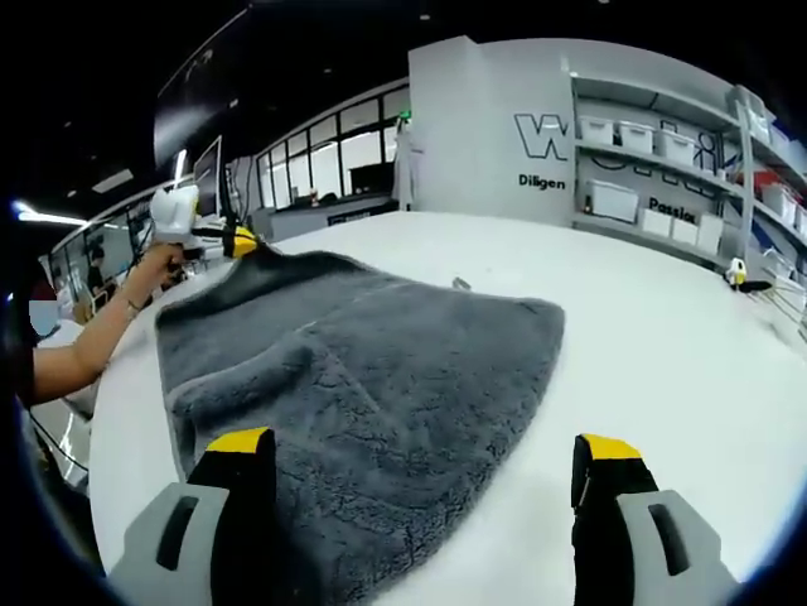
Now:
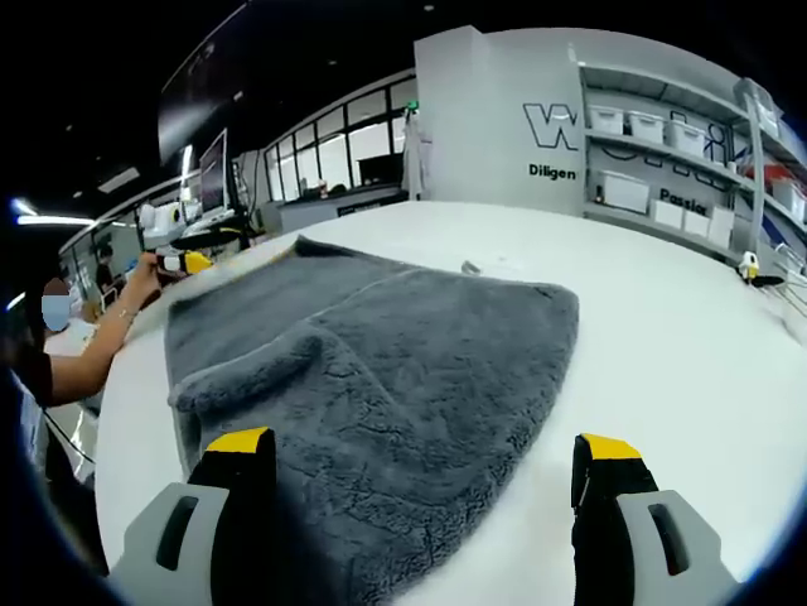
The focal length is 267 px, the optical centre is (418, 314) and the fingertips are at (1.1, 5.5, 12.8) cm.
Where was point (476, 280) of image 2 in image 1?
[464, 295]
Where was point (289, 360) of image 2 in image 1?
[281, 370]
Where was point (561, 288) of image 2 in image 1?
[547, 303]
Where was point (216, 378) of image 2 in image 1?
[211, 385]
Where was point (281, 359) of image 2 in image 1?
[274, 368]
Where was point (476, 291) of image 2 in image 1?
[463, 305]
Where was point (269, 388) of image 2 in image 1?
[261, 396]
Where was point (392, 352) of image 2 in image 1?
[380, 364]
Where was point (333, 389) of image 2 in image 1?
[322, 398]
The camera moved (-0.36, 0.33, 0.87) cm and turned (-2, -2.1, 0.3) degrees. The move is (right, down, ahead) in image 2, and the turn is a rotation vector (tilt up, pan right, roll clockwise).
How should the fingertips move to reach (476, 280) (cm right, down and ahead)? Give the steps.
Same point in image 1: (464, 295)
Lens distortion: small
Corrected for the turn = (464, 295) rotated by (2, 2.1, -0.3) degrees = (474, 285)
Disparity in y = 285 - 280 = 5 px, too small to triangulate
Depth ~ 29.2 cm
Right of the camera = (x - centre x) * depth / focal length = (476 - 418) * 29.2 / 267 = 6.3 cm
Down from the camera = (y - centre y) * depth / focal length = (280 - 314) * 29.2 / 267 = -3.7 cm
Offset = (right, down, depth) - fingertips = (6.3, -3.7, 29.2) - (1.1, 5.5, 12.8) = (5.2, -9.2, 16.4) cm
If I closed now, would that point be between the fingertips? no
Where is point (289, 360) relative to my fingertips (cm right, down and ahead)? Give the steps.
Same point in image 1: (281, 370)
Lens distortion: too large to triangulate
Depth ~ 17.2 cm
Right of the camera ~ -9.2 cm
Down from the camera ~ 3.3 cm
Offset = (right, down, depth) - fingertips = (-9.2, 3.3, 17.2) - (1.1, 5.5, 12.8) = (-10.3, -2.2, 4.4) cm
If I closed now, would that point be between the fingertips? no
